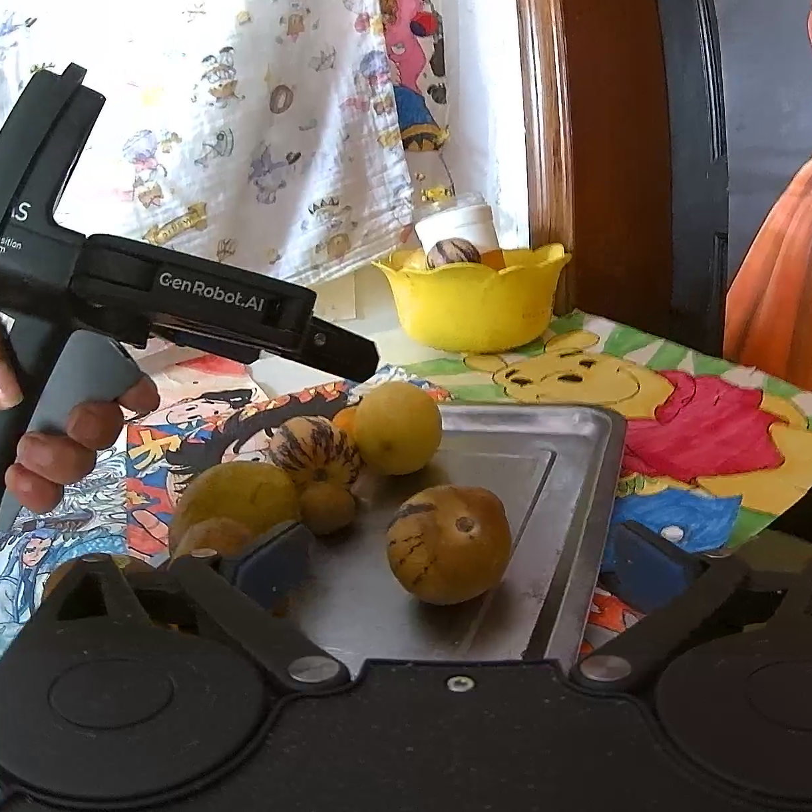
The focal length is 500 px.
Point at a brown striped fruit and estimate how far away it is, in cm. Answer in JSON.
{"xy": [448, 542], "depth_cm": 18.3}
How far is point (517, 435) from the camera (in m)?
0.335
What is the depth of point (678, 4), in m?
0.515
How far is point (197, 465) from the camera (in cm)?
33.1
